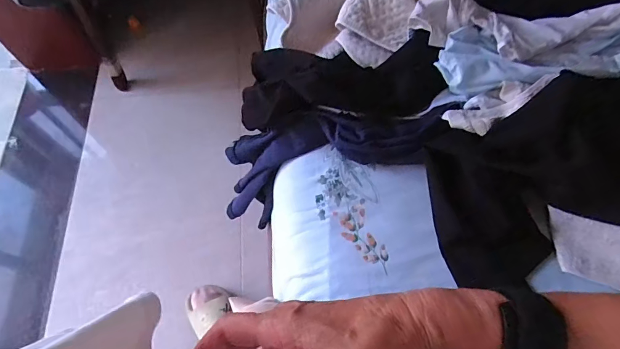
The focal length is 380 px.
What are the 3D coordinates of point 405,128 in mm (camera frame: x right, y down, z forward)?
(137, -66, 550)

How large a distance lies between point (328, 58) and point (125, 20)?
1.032m

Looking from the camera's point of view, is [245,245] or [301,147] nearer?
[301,147]

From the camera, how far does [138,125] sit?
1.200 m

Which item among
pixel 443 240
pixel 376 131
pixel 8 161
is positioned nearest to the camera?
pixel 443 240

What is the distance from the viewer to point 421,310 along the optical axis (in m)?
0.230

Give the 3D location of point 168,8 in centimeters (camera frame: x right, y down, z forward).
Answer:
(-51.1, -59.9, 138.1)

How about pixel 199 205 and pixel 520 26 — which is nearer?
pixel 520 26

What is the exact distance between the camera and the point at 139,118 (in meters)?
1.212

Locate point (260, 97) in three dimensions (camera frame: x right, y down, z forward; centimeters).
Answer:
(-7.6, -11.9, 58.6)

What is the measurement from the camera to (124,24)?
1.326 meters

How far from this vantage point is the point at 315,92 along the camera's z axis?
58.9 centimetres

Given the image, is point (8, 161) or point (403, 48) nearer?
point (403, 48)

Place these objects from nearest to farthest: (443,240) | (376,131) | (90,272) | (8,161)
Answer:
1. (443,240)
2. (376,131)
3. (90,272)
4. (8,161)

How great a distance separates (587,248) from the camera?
1.620ft

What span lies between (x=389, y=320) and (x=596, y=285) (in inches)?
15.58

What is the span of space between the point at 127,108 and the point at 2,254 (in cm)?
52.7

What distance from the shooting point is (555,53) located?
0.549 m

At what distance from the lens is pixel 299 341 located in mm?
223

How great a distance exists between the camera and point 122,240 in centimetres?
103.7

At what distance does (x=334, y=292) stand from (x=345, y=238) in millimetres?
73

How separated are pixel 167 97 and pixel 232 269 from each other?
62.2 cm

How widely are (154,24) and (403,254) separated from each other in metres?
1.301
